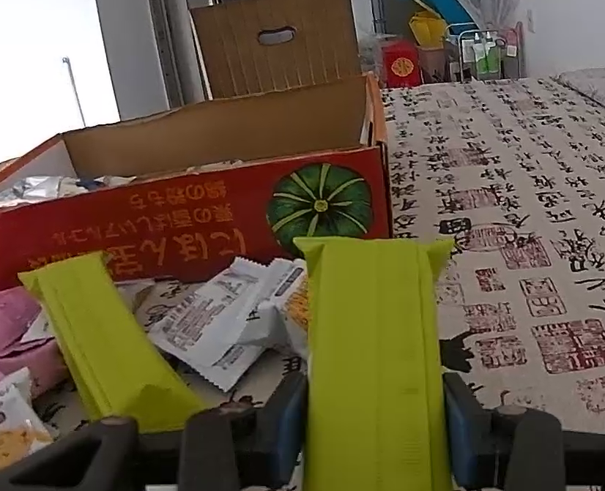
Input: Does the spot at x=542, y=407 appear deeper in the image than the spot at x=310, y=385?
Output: yes
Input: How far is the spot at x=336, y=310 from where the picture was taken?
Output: approx. 5.4 inches
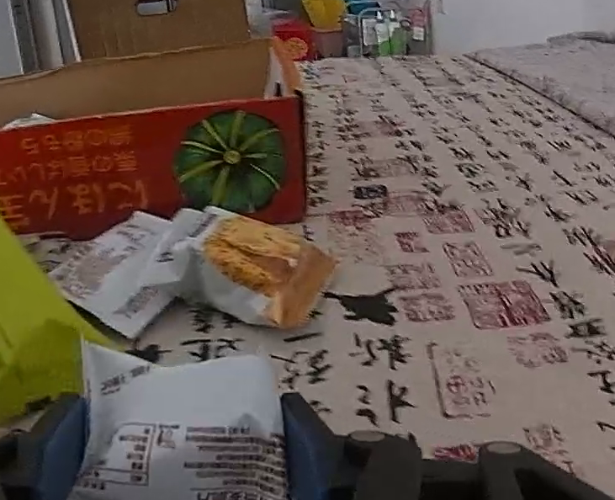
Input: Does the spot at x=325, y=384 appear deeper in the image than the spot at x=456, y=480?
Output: yes
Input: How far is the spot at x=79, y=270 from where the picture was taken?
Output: approx. 10.5 inches
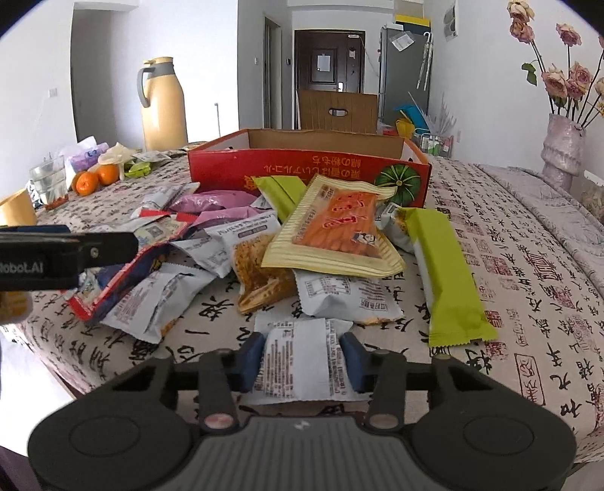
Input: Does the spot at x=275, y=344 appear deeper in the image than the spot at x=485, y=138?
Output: no
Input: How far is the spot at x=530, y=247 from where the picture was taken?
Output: approx. 11.1 inches
